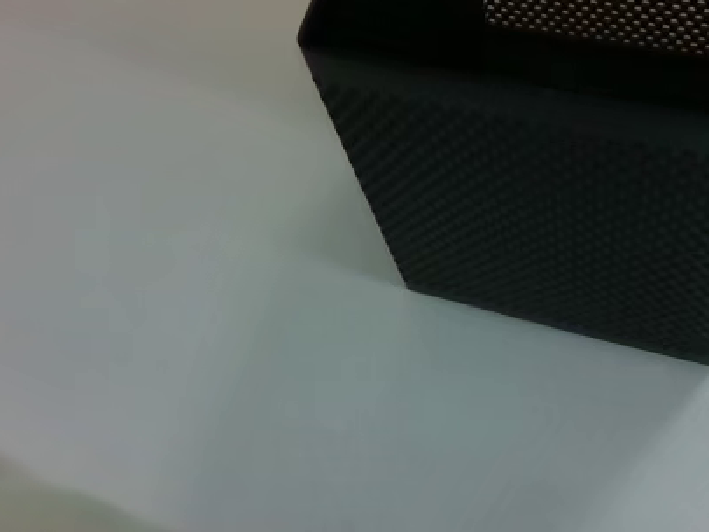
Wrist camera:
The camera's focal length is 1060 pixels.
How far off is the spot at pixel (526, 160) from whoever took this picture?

The camera is 16.7 cm from the spot at pixel (526, 160).

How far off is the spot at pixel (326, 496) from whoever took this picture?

The camera is 24.1 cm from the spot at pixel (326, 496).

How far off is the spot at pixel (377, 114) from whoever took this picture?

The camera is 16.9 cm from the spot at pixel (377, 114).

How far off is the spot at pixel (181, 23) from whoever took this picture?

The camera is 29.8 cm from the spot at pixel (181, 23).

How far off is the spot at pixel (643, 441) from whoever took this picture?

The camera is 23.1 cm from the spot at pixel (643, 441).

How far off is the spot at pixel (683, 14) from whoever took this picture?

The camera is 23.9 cm from the spot at pixel (683, 14).

